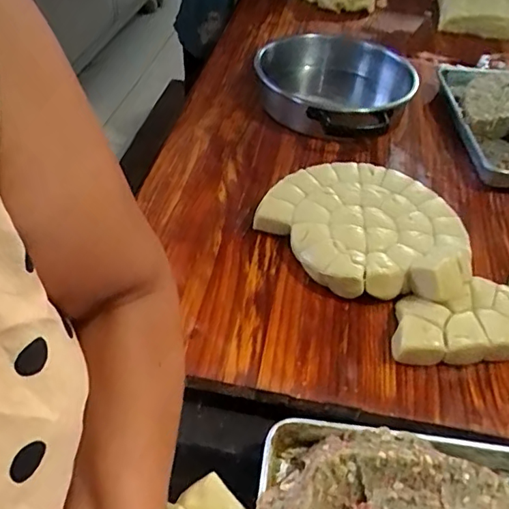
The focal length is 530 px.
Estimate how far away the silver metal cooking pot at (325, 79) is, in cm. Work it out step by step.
Opposite edges: (260, 85), (419, 85)
True span ≈ 32.4 cm
Span in pixels = 419 - 260 = 159 px
Distance = focal length · true span / span in pixels = 530 · 32.4 / 159 = 108.0 cm
